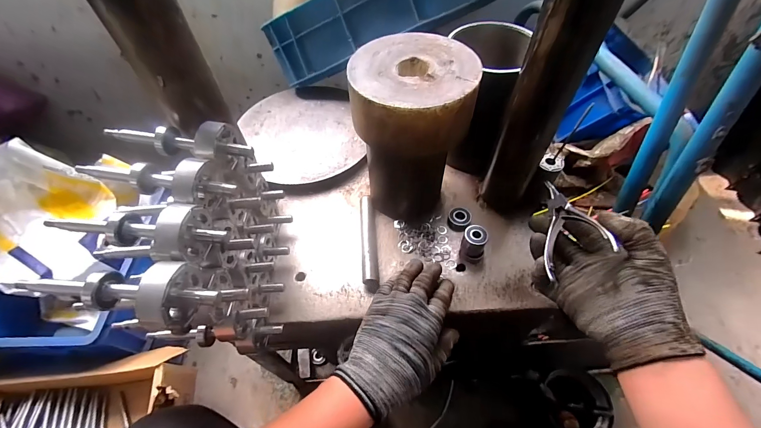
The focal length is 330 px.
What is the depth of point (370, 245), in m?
0.470
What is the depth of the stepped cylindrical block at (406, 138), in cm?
45.0
